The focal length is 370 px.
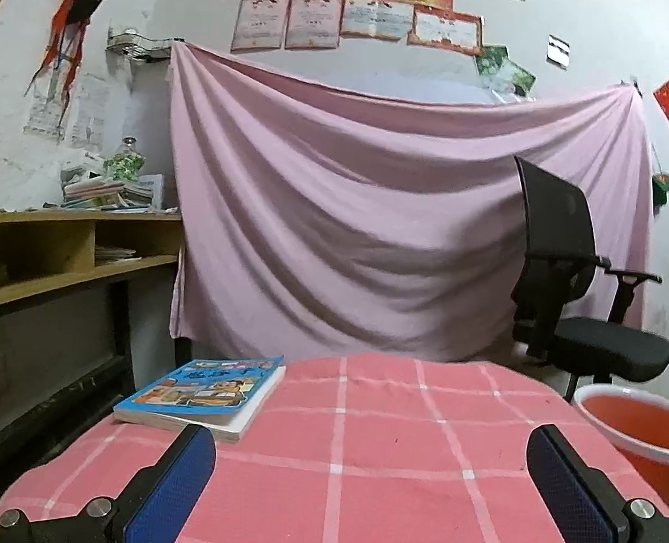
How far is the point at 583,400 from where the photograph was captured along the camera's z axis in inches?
19.01

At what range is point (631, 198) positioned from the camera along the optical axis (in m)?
1.14

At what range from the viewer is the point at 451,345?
121.2cm

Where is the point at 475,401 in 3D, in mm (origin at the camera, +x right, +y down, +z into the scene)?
(172, 157, 409)

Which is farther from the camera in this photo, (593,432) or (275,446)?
(593,432)

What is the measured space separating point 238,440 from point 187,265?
0.95 metres

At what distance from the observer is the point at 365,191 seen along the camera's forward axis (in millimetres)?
1191

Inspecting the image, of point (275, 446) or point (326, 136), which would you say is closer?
point (275, 446)

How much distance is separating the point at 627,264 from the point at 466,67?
101.2cm

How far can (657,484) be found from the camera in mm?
278

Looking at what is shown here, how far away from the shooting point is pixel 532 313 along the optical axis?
1.01 m

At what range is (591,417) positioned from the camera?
1.272ft

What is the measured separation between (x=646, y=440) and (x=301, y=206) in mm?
1103

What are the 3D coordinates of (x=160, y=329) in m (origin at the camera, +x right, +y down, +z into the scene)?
(-0.671, 0.202, 1.302)

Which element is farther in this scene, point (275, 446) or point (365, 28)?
point (365, 28)

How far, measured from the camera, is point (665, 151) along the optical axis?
114.9 centimetres

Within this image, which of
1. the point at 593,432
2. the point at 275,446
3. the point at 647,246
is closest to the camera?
the point at 275,446

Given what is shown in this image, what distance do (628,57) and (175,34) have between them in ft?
6.53

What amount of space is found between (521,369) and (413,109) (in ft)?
3.42

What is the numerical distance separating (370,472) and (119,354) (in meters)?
1.37

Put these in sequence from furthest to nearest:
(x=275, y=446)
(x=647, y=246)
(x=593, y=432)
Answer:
(x=647, y=246) → (x=593, y=432) → (x=275, y=446)

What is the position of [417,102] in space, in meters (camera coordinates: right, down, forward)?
(0.264, -0.579, 1.143)

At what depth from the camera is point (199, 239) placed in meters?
1.13
